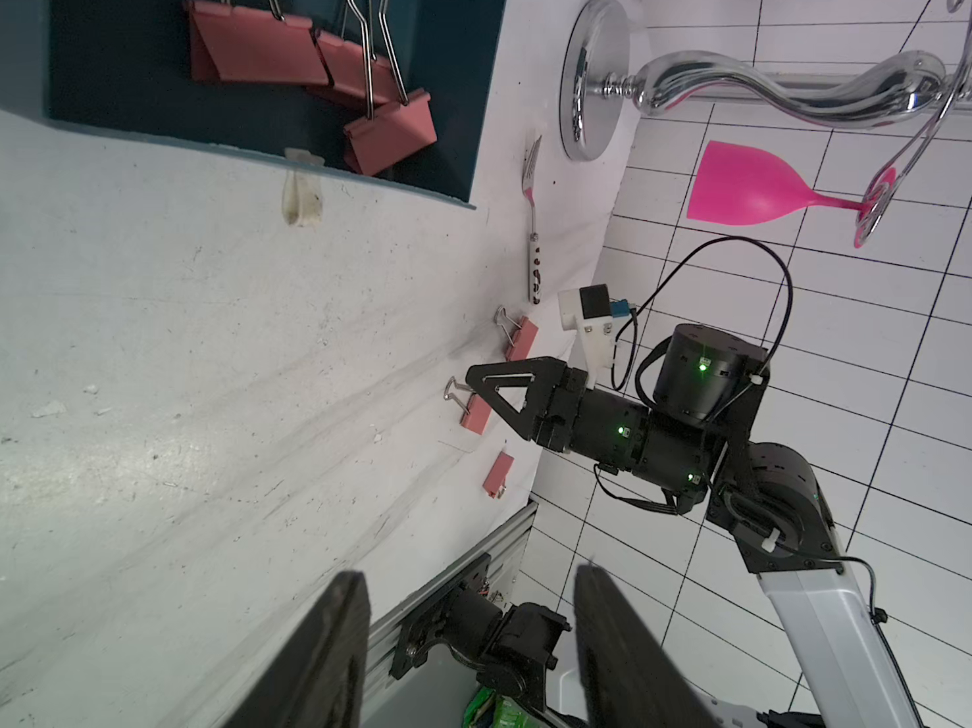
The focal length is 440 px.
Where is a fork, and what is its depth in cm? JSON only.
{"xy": [532, 154], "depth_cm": 42.5}
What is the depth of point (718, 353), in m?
0.298
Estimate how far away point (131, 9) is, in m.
0.153
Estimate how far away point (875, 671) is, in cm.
28.3
